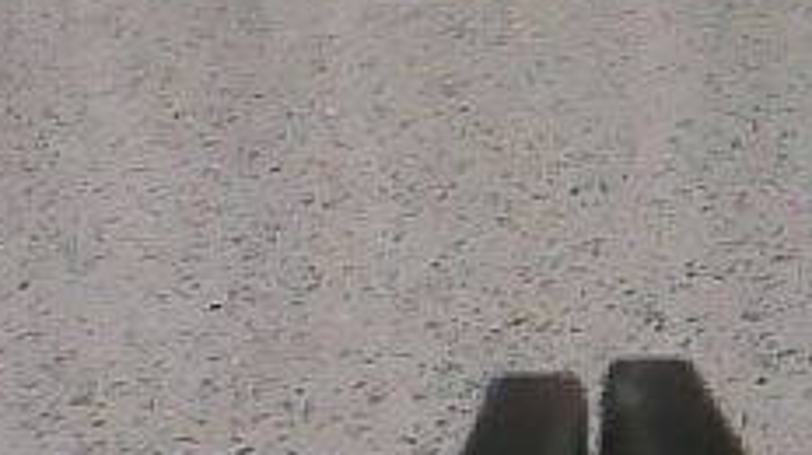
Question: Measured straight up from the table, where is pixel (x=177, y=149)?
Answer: roughly 0 mm

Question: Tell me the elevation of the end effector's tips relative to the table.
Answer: roughly 118 mm

